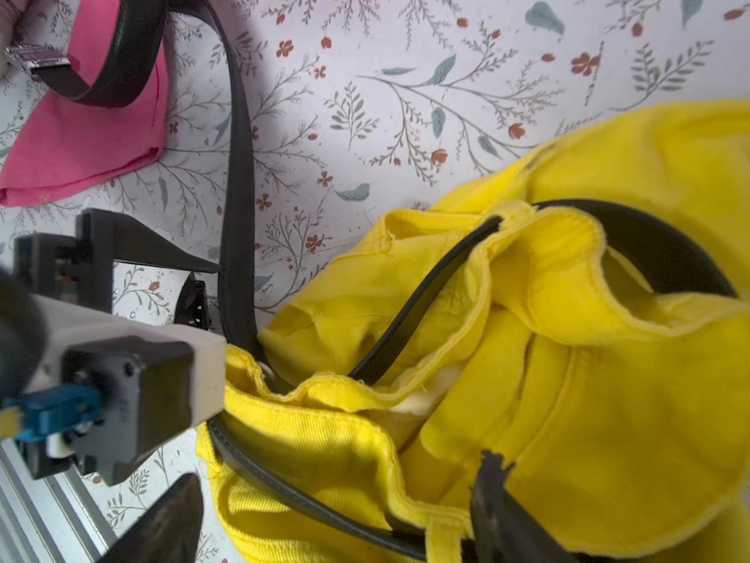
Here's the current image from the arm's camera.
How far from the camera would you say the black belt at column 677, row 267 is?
around 16.2 cm
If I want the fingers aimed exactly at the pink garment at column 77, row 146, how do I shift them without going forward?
left: 26.5 cm; up: 6.4 cm
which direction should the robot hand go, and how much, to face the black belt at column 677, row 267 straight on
right: 15.9 cm; up: 2.8 cm
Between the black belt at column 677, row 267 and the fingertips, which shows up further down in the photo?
the fingertips
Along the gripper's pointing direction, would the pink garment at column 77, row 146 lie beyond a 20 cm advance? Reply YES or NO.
YES
